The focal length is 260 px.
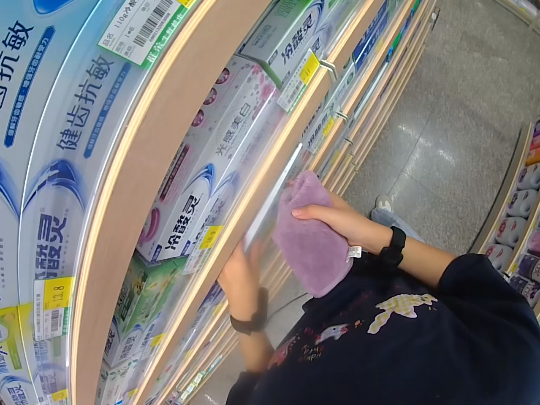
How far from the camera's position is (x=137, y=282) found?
0.838 feet

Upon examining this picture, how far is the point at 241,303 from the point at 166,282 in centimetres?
14.8

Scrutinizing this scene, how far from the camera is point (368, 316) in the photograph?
0.254m

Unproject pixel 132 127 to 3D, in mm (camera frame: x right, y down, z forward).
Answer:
(-78, -43, 129)

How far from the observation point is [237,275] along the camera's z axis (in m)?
0.398

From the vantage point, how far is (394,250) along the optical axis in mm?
331

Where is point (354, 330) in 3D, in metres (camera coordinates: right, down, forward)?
(0.093, 0.139, 0.247)

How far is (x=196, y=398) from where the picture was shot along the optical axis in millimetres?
1889

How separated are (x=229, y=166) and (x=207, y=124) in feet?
0.208

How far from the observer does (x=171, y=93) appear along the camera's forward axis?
0.134 metres

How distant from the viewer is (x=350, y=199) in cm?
142.2

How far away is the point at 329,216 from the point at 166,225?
0.698 ft

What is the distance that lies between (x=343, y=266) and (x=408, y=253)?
9.9 centimetres

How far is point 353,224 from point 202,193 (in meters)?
0.207

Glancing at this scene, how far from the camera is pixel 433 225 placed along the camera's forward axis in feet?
4.144

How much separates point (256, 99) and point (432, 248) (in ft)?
1.041

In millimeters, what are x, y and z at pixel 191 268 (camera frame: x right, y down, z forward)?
(-103, 87, 321)

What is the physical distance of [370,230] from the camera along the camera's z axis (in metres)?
0.345
